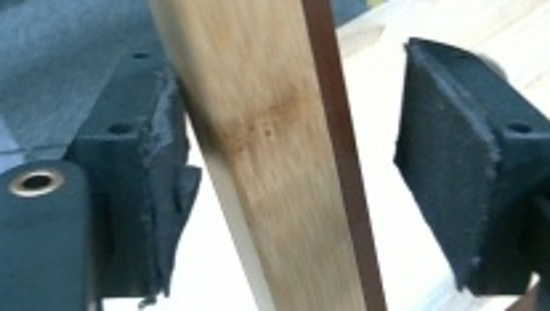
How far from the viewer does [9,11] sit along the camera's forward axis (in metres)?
1.502

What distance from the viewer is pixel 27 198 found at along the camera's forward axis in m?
0.071

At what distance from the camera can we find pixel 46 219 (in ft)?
0.221

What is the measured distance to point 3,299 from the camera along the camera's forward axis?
0.057m

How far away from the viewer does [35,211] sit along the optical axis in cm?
6.8

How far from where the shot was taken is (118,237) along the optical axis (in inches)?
3.21

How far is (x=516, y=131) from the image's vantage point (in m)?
0.081
